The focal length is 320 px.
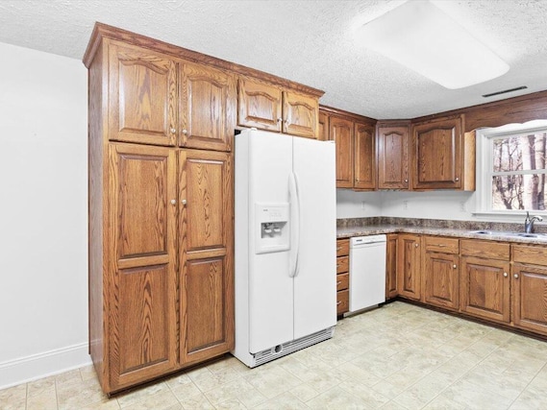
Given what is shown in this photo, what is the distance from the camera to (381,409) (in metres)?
1.97

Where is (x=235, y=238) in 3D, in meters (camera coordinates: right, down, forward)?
(-0.31, 0.27, 2.58)

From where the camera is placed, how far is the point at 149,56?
216 cm

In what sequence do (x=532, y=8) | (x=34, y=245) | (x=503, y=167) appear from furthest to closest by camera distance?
(x=503, y=167)
(x=34, y=245)
(x=532, y=8)

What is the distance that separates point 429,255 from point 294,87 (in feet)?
8.04

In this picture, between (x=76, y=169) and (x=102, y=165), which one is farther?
(x=76, y=169)

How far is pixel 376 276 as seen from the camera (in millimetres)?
3728

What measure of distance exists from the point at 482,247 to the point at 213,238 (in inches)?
108

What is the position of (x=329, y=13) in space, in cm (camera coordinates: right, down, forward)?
(32, -111, 186)

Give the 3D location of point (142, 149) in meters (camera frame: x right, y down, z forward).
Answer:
(-0.87, -0.37, 2.14)

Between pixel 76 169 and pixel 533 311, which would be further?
pixel 533 311

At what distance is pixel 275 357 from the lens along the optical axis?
2563mm

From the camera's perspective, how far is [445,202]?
4.19 meters

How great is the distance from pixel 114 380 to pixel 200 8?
7.61 ft

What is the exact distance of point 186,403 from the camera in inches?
79.1

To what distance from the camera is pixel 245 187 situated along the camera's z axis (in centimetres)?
246

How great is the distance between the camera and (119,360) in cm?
206

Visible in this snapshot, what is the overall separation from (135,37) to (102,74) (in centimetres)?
32

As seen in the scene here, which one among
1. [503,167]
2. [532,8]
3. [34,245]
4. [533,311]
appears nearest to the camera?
[532,8]

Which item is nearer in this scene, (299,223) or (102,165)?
(102,165)

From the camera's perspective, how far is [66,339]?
2.41 meters

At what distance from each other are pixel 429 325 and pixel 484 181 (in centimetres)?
185

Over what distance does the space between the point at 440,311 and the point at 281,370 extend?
7.39ft
